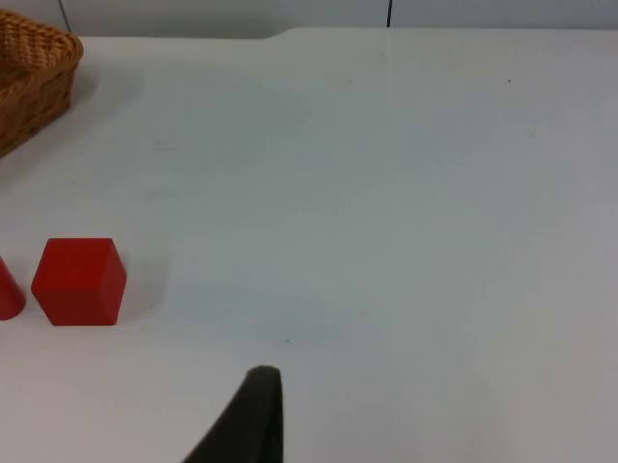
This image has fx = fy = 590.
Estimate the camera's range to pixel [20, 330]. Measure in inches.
The camera is 17.7 inches from pixel [20, 330].
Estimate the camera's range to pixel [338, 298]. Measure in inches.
The camera is 18.4 inches from pixel [338, 298].
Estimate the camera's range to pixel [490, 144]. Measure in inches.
The camera is 23.1 inches from pixel [490, 144].
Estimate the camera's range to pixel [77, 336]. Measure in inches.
The camera is 17.6 inches from pixel [77, 336].
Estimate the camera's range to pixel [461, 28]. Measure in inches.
The camera is 28.6 inches from pixel [461, 28].
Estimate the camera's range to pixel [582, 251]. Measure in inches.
The camera is 19.6 inches from pixel [582, 251].
